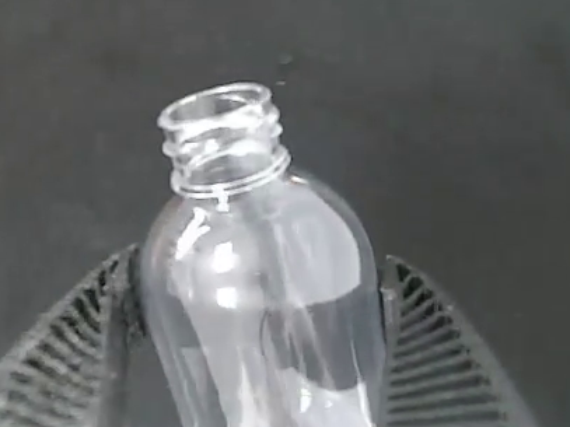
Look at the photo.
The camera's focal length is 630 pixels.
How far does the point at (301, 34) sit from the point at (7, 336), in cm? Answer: about 17.5 cm
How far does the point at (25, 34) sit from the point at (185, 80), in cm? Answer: about 7.2 cm
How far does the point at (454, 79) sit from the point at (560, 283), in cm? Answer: about 9.6 cm
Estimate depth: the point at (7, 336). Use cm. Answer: about 24.4 cm
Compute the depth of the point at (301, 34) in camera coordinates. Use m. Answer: about 0.279 m
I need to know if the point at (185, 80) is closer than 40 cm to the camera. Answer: yes
